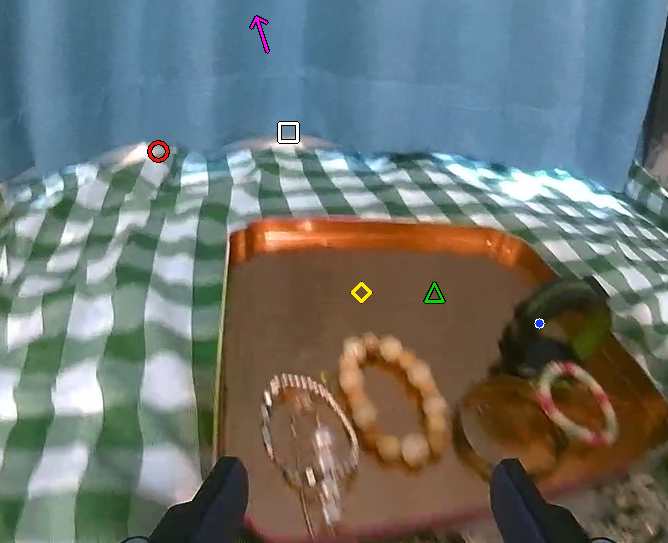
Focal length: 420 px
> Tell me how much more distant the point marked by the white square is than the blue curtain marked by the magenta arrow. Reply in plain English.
Along the viewing axis, the point marked by the white square lies beyond the blue curtain marked by the magenta arrow by 10.9 centimeters.
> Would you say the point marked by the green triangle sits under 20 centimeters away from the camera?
no
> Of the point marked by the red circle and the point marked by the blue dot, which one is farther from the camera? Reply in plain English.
Seen from the camera, of the point marked by the blue dot and the point marked by the red circle the further one is the point marked by the red circle.
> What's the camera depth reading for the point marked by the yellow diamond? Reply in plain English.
The estimated depth of the point marked by the yellow diamond from the camera is 29.3 centimeters.
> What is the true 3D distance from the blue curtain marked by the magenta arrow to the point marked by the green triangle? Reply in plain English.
The Euclidean distance from the blue curtain marked by the magenta arrow to the point marked by the green triangle measures 40.1 centimeters.
